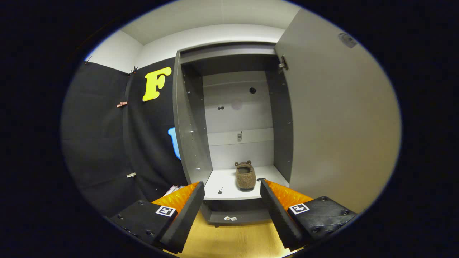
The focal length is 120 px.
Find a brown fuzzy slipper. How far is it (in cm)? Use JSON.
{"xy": [245, 175], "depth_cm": 40.1}
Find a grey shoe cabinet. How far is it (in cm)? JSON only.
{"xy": [190, 143], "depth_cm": 38.7}
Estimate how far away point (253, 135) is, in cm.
61.2
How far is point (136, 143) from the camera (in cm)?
68.8
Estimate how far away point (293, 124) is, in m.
0.33
